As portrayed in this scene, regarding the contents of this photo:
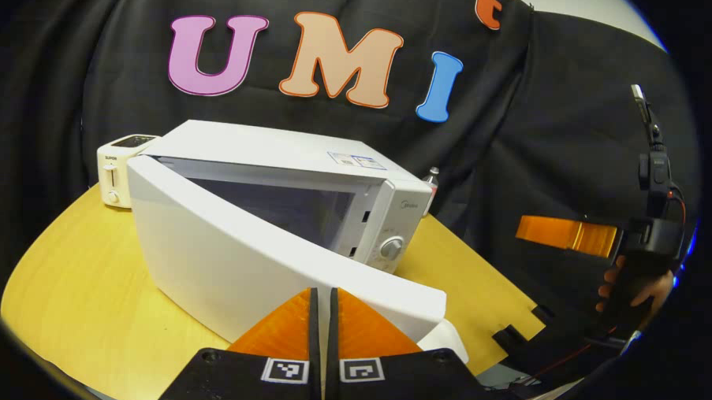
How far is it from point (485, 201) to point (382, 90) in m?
0.73

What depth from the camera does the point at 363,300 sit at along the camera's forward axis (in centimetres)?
14.3

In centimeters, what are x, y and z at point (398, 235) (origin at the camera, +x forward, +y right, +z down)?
(40.1, 6.9, 6.5)

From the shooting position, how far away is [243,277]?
6.89 inches

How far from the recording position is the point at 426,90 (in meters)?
0.76

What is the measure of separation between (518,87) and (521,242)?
0.74 meters

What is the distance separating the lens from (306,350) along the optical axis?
0.282 ft

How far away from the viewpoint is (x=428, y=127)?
833mm

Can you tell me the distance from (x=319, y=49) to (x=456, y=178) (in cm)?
77.1

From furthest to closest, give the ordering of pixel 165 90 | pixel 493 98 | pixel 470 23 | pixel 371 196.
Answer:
1. pixel 493 98
2. pixel 470 23
3. pixel 165 90
4. pixel 371 196

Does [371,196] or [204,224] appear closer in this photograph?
[204,224]

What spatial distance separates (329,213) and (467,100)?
2.487 feet

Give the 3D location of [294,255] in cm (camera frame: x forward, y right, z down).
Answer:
(15.8, -3.9, 4.2)

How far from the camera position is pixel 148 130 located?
1.787 feet

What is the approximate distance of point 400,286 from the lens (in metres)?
0.16

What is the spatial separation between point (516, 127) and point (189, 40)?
1238mm

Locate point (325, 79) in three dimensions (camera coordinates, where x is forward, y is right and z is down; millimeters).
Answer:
(638, -79, -387)

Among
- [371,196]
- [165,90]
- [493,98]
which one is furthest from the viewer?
[493,98]

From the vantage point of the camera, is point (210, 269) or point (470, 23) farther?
point (470, 23)

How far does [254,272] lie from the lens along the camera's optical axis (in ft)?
0.55

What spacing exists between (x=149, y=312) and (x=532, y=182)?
1.18m

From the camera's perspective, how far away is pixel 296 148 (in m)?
0.39

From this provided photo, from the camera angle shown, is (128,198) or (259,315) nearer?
(259,315)
